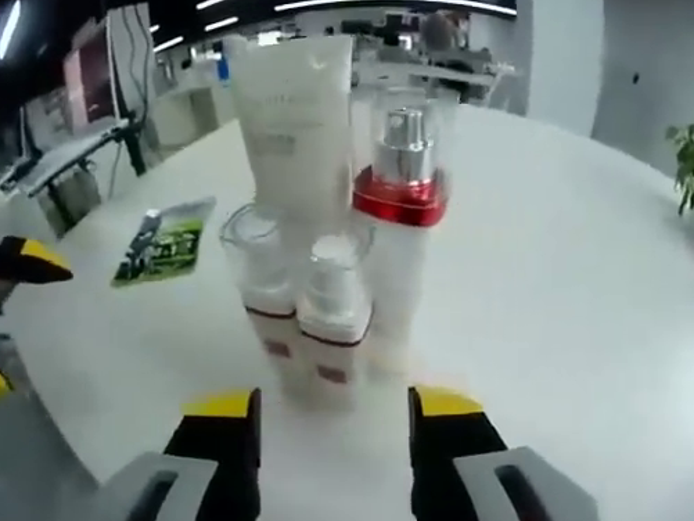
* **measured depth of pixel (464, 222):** 320 millimeters
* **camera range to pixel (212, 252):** 295 millimeters
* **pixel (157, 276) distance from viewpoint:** 268 millimeters
